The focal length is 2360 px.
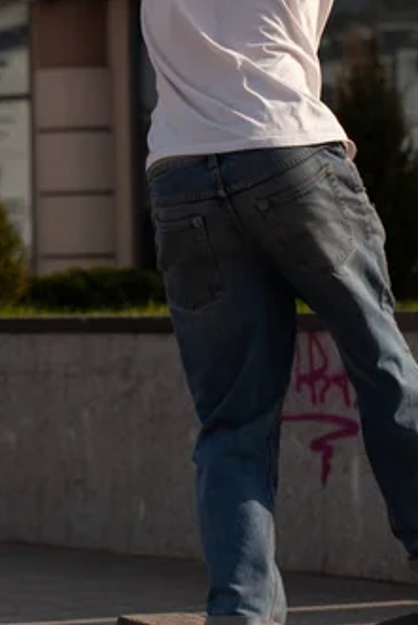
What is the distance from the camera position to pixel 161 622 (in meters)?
5.63

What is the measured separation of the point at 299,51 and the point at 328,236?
1.35 feet

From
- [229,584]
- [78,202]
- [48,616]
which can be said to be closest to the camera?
[229,584]

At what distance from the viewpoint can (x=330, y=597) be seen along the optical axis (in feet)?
29.8

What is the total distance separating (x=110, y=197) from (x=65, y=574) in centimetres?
1061

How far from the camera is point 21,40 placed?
21.2m

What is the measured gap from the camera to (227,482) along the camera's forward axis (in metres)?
4.89

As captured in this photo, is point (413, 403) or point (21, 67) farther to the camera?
point (21, 67)

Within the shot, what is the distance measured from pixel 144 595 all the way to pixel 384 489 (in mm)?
4475

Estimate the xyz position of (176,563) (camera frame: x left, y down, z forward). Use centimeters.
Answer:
(14, 109, 1027)

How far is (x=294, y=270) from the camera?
4.85m

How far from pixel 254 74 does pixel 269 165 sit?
0.20 m

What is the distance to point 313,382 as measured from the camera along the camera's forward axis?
32.2ft

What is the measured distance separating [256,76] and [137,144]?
1572cm

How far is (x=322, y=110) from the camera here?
16.2 feet

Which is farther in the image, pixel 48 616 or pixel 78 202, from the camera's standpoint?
pixel 78 202

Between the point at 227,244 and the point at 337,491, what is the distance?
4.88m

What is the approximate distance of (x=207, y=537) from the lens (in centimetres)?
488

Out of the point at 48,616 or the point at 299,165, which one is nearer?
the point at 299,165

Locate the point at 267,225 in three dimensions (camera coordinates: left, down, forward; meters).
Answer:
(-0.12, -0.18, 4.82)

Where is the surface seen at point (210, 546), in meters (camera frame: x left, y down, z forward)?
(0.00, 0.48, 4.86)

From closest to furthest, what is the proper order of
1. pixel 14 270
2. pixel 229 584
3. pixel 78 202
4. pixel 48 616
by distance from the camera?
pixel 229 584 < pixel 48 616 < pixel 14 270 < pixel 78 202

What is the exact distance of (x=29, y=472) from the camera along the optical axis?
36.4 ft
